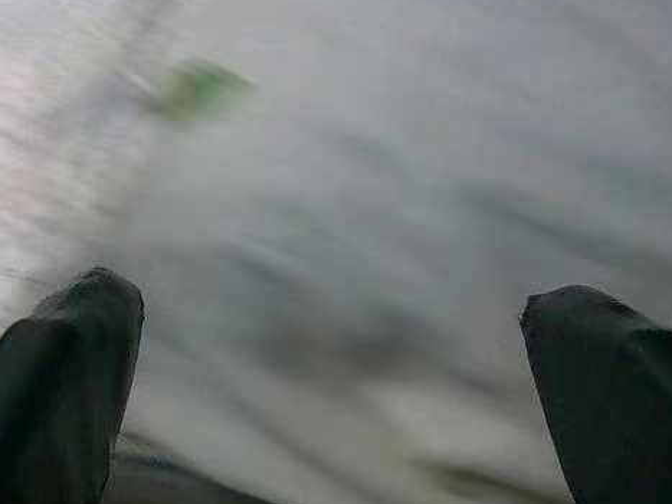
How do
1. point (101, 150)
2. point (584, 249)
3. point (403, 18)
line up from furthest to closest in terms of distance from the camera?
1. point (101, 150)
2. point (403, 18)
3. point (584, 249)

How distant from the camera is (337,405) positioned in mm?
214

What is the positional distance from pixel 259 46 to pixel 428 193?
95 mm

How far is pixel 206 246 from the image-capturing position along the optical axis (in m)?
0.21

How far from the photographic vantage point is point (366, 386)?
208mm

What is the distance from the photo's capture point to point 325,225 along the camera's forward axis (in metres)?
0.19

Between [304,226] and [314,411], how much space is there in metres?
0.07

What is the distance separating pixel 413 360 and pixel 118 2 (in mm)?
200

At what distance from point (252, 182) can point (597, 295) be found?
0.13 m

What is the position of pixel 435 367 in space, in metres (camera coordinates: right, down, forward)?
(0.033, 0.039, 0.197)

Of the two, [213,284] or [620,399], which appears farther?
[213,284]

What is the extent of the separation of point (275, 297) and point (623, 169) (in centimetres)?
11.6

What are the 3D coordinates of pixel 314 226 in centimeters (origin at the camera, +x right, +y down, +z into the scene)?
(-0.7, -0.8, 19.5)

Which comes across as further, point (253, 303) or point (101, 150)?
point (101, 150)

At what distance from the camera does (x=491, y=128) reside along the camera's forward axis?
0.19 metres

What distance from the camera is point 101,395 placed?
0.253 feet

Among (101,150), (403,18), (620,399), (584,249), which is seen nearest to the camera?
(620,399)

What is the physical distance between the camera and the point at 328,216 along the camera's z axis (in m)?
0.19

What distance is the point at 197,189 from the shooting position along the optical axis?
0.21 metres

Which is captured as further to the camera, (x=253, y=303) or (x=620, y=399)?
(x=253, y=303)

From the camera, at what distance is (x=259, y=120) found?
0.21 meters

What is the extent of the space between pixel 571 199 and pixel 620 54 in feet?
0.17

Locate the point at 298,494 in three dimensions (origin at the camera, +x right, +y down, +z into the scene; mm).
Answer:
(-15, 94, 222)
